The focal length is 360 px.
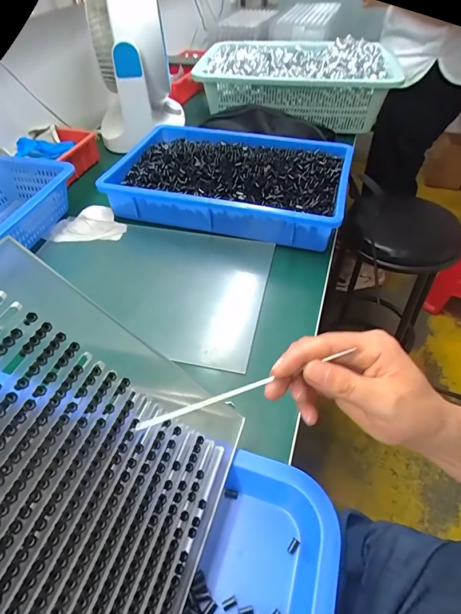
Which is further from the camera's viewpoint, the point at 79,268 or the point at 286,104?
the point at 286,104

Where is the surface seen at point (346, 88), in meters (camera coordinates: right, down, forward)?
(0.239, -0.450, 0.742)

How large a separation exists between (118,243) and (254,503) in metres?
0.407

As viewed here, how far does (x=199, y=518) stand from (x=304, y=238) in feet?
1.248

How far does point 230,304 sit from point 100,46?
54.9 cm

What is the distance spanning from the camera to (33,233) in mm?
547

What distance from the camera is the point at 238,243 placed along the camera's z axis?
545 mm

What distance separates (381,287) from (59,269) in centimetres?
139.5

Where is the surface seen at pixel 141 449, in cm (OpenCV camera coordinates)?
(-6.0, 9.6, 24.3)

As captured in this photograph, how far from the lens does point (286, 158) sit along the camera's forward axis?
0.586 metres

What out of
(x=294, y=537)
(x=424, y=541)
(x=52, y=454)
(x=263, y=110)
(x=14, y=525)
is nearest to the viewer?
(x=14, y=525)

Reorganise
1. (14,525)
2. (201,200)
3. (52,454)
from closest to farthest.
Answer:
(14,525) → (52,454) → (201,200)

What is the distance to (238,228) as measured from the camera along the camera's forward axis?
534mm

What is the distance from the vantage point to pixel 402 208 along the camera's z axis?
76.0 centimetres

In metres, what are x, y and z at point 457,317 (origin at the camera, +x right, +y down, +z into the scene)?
(0.963, 0.045, 1.531)

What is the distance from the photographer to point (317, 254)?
20.87 inches

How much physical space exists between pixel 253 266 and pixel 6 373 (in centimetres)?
38.9

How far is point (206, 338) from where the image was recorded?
546mm

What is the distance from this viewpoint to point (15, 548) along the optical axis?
0.183m

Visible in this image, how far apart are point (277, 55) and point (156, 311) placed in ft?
2.313

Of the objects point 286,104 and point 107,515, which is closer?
point 107,515

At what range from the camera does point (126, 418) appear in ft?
0.804
